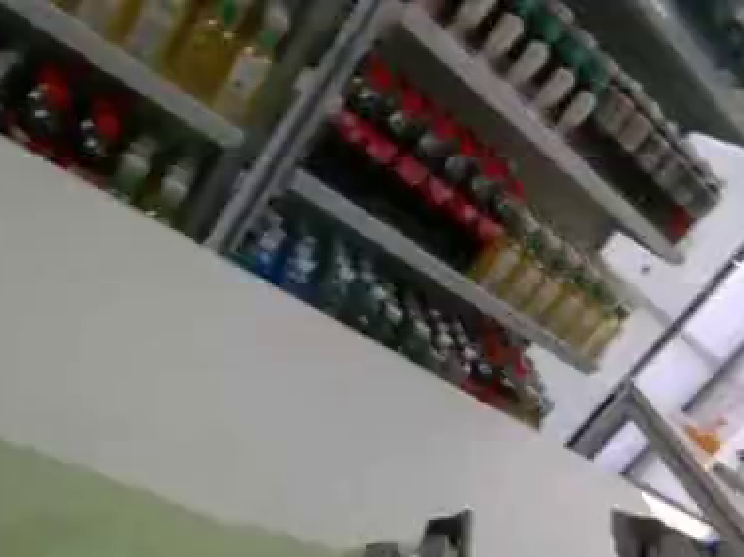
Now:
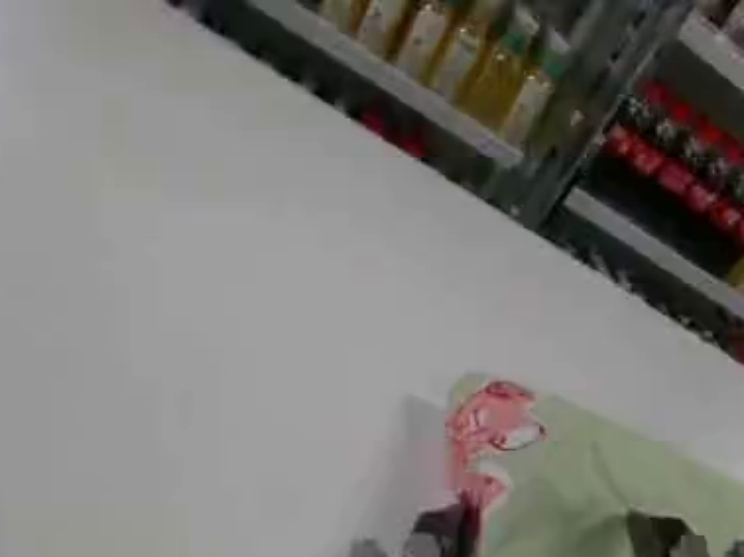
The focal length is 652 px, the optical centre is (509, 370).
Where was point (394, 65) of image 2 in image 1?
[77, 17]
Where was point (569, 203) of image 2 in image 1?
[299, 190]
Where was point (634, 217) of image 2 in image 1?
[370, 208]
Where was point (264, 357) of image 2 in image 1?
out of view
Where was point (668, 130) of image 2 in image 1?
[400, 122]
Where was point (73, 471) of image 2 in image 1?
out of view
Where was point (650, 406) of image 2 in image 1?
[228, 410]
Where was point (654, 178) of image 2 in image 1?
[389, 169]
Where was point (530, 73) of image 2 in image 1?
[245, 46]
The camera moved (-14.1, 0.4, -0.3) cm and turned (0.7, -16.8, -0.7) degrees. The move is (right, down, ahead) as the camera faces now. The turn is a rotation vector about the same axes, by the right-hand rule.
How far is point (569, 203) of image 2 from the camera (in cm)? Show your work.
Same point in image 1: (299, 190)
Lens distortion: small
Without the rotation = (299, 190) rotated by (-0.7, 16.8, 0.7) degrees = (499, 206)
Disparity in x = 499 - 569 = -70 px
Pixels from centre = 499 - 509 = -10 px
Depth = (focal length * move right - pixels from centre * move ahead) / disparity = (652 * (-14.1) - (-10) * (-0.3)) / (-70) = (-9193.2 - 3) / (-70) = -9196.2 / (-70) = 131.4 cm
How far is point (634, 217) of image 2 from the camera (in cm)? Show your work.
Same point in image 1: (370, 208)
Lens distortion: small
Without the rotation = (370, 208) rotated by (-0.7, 16.8, 0.7) degrees = (565, 219)
Disparity in x = 565 - 634 = -69 px
Pixels from centre = 565 - 509 = 56 px
Depth = (focal length * move right - pixels from centre * move ahead) / disparity = (652 * (-14.1) - 56 * (-0.3)) / (-69) = (-9193.2 - (-16.8)) / (-69) = -9176.4 / (-69) = 133.0 cm
